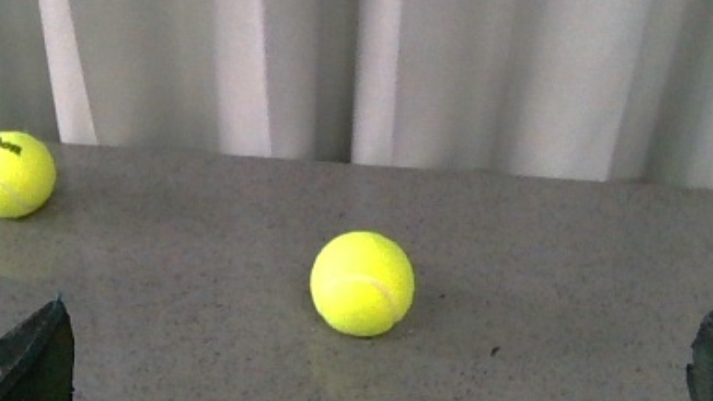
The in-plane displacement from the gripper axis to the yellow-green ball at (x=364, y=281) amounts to 2.5 cm to the right and 22.0 cm down.
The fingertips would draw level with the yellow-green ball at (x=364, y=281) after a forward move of 27.9 cm.
